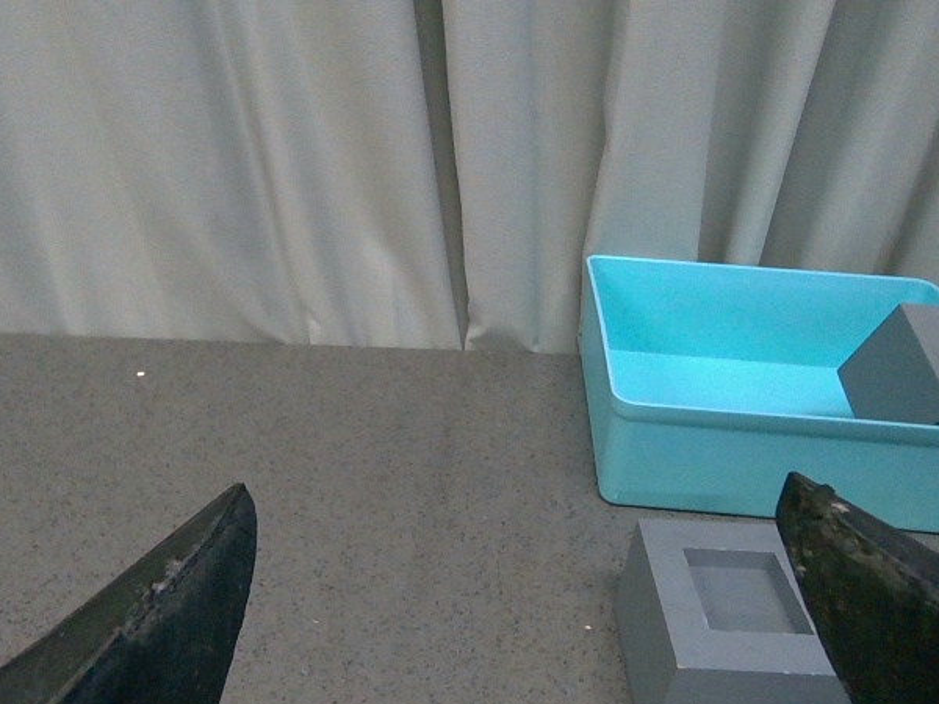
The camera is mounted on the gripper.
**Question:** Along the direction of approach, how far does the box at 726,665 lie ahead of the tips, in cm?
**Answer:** around 10.1 centimeters

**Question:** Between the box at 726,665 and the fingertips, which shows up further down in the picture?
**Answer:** the box at 726,665

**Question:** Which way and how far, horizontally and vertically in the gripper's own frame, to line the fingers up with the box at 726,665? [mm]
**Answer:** right by 116 millimeters and down by 185 millimeters

